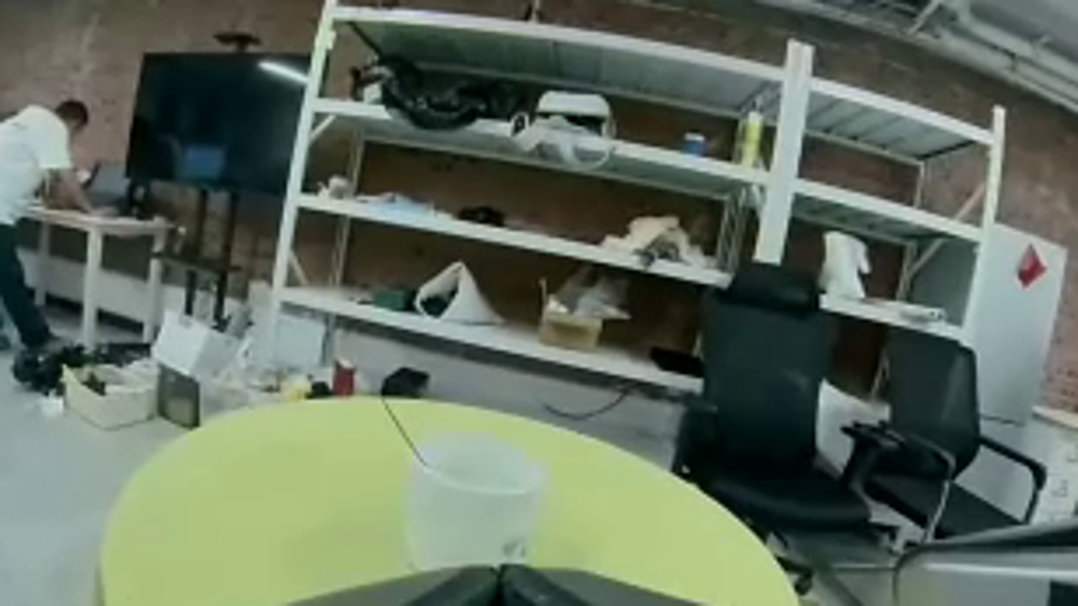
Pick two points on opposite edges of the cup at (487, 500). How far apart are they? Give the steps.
Real size ~ 10.4 cm
Endpoints: (407, 500), (540, 500)
Apparent size = 540 - 407 = 133 px
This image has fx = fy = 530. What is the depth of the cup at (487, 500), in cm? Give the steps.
Distance = focal length * real size / apparent size = 530 * 10.4 / 133 = 41.4 cm
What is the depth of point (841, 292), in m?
2.148
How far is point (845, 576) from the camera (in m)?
1.934
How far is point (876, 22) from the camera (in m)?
2.479
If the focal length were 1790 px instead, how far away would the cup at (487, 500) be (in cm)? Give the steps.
Distance = focal length * real size / apparent size = 1790 * 10.4 / 133 = 140.0 cm
